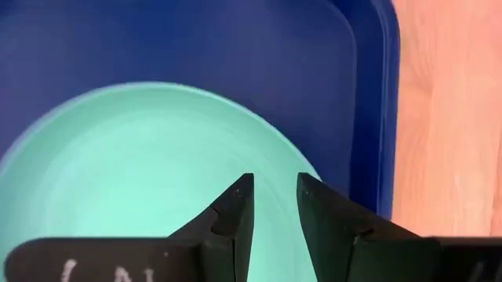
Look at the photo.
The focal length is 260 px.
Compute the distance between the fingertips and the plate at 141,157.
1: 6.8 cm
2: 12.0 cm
2
